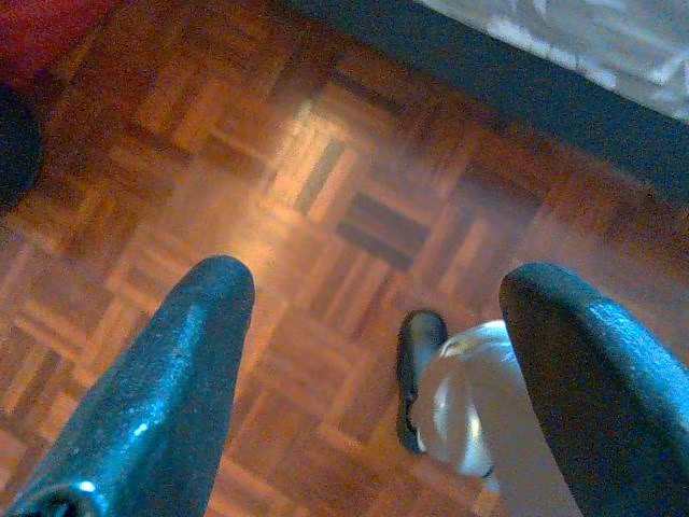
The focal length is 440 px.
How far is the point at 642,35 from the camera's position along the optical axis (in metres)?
0.377

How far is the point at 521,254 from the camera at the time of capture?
2.148ft

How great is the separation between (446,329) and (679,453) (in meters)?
0.619

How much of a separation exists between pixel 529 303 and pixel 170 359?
0.070 metres

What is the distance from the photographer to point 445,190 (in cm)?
66.7

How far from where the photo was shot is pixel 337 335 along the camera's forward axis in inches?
26.38

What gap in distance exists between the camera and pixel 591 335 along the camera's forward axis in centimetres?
7.0

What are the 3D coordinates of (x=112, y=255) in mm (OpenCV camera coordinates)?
(-381, -1, 697)

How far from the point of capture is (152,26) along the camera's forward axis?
713 millimetres

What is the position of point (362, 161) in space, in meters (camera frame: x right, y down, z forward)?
(0.023, -0.149, 0.672)

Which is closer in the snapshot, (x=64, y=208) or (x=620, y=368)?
(x=620, y=368)

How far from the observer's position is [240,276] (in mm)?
92

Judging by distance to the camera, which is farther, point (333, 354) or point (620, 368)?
point (333, 354)

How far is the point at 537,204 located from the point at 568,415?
641 mm

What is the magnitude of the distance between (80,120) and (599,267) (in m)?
0.865

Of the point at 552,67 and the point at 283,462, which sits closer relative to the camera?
the point at 552,67

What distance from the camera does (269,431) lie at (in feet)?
2.199

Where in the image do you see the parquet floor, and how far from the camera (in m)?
[216, 162], 0.690 m
